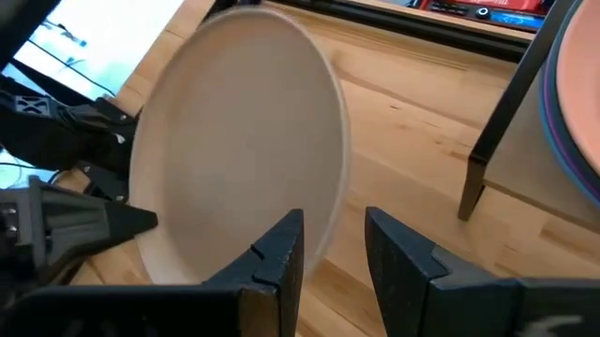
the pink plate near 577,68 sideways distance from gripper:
5.4 in to the right
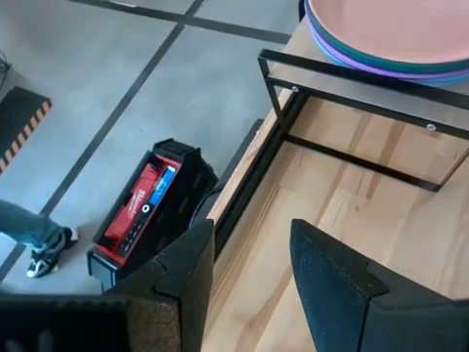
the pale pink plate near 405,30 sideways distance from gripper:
5.5 in to the right
